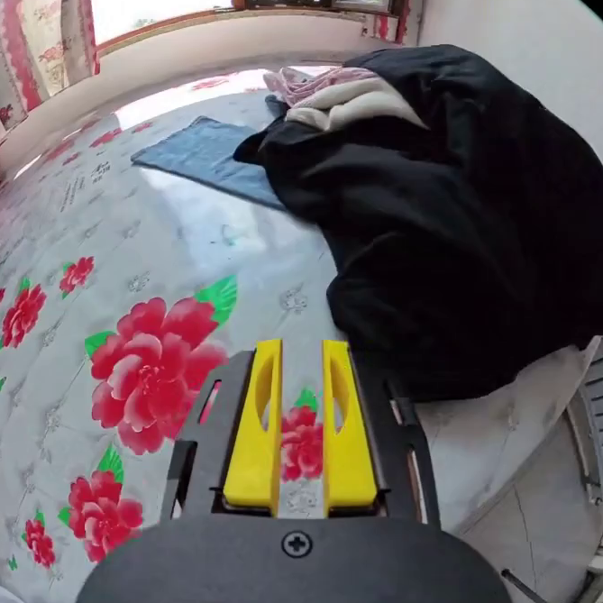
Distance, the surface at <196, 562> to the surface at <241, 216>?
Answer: 0.45 m
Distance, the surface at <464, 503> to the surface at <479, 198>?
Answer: 0.35 m
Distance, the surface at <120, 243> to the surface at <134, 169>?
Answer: 0.30 m
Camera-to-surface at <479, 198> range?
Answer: 0.24 m
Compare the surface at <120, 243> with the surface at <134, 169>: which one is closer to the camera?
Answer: the surface at <120, 243>
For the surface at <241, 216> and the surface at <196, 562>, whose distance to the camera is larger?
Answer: the surface at <241, 216>
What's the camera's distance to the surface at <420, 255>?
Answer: 0.24 m
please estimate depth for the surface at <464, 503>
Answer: 0.21 m
